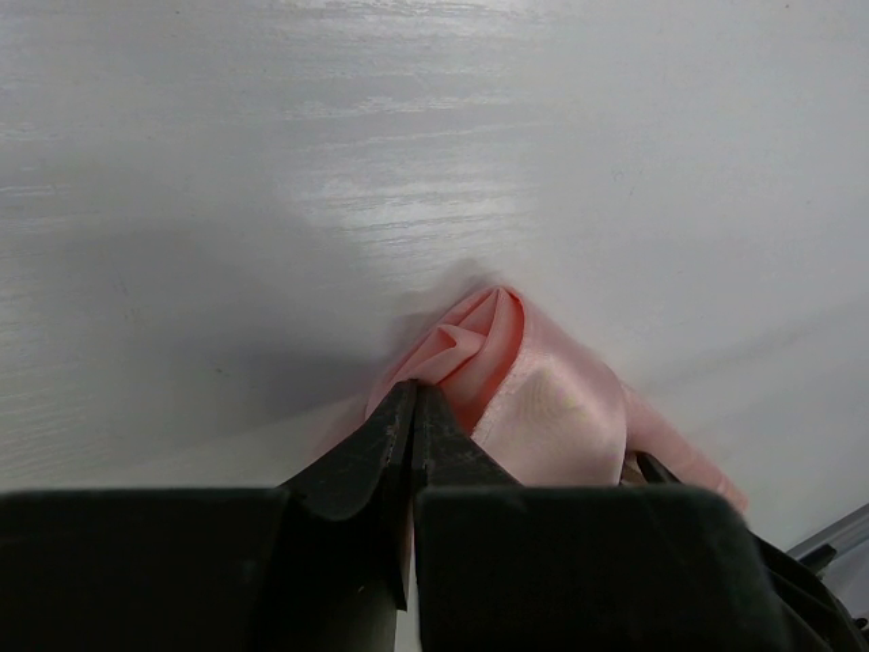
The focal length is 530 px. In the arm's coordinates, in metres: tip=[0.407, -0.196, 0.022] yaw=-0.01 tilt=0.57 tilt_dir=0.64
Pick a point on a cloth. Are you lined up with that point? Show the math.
Cloth: at (532, 394)
Where the gripper would land: (407, 378)
Offset right in the picture ≈ 0.030 m
Offset up in the picture ≈ -0.004 m
Picture right, in the arm's axes = (cos(yaw), sin(yaw)) = (cos(-0.01), sin(-0.01)) = (1.000, -0.010)
Picture up, in the arm's axes = (-sin(yaw), cos(yaw)) = (0.010, 1.000)
Move = offset right × picture right + offset up × picture up = 0.030 × (1.000, -0.010) + (-0.004) × (0.010, 1.000) = (0.030, -0.004) m
Goal = tip + move = (0.407, -0.196) + (0.030, -0.004) = (0.437, -0.200) m
Length of the move = √(0.030² + (-0.004)²) = 0.030 m
Lined up (within 0.02 m)? 0.030 ≥ 0.02, so no
